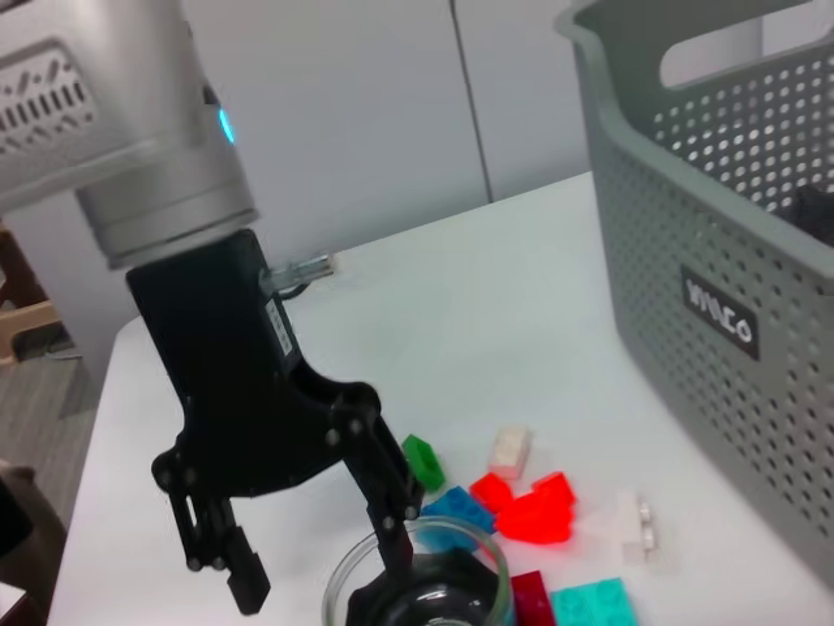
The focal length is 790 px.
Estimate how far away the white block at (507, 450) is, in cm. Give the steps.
Real size ≈ 1.8 cm
Edge pixels: (494, 447), (527, 456)
Apparent size = √((527 - 494)² + (456 - 447)²) = 34 px
Distance = focal length · real size / apparent size = 790 · 1.8 / 34 = 41.8 cm
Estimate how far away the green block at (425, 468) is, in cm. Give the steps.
Real size ≈ 3.5 cm
Edge pixels: (409, 435), (436, 489)
Apparent size = √((436 - 409)² + (489 - 435)²) = 60 px
Distance = focal length · real size / apparent size = 790 · 3.5 / 60 = 46.1 cm
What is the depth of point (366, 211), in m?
0.710
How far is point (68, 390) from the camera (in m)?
2.131
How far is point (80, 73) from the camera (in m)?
0.234
